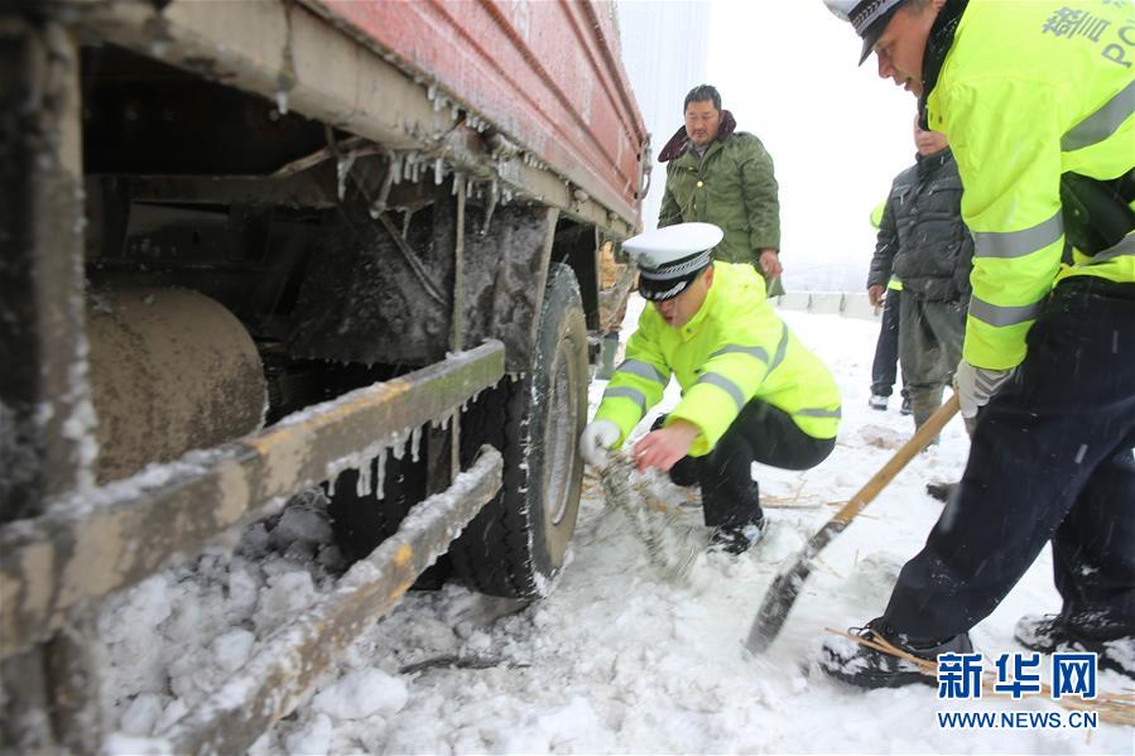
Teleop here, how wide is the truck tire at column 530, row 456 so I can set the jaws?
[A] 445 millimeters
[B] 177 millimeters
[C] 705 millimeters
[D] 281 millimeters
D
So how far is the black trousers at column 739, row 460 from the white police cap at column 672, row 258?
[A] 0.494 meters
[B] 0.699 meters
B
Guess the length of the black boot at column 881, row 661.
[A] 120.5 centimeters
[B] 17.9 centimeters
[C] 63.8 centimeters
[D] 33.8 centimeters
D
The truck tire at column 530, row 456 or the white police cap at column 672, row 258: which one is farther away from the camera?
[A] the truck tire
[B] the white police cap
B
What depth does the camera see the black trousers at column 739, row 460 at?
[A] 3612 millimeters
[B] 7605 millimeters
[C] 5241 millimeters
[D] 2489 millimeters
D
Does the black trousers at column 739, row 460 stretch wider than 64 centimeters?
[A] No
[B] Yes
A
